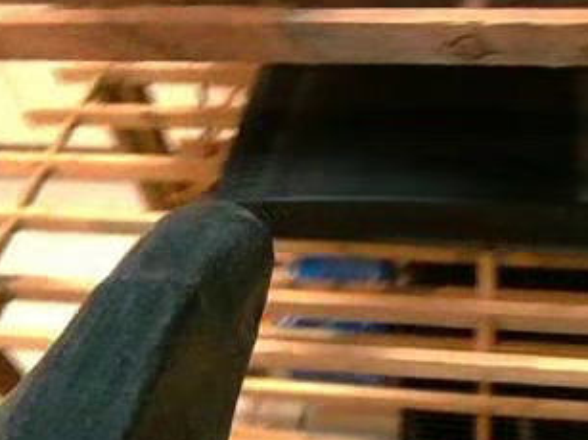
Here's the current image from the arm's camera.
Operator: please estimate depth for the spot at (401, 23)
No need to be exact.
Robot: 21 cm
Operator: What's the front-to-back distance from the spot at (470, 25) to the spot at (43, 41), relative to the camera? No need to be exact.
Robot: 4 cm
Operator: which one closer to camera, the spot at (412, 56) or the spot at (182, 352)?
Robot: The spot at (182, 352)
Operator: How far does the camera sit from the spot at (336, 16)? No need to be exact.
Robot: 22 cm
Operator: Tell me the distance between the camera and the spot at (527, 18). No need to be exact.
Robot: 20 cm
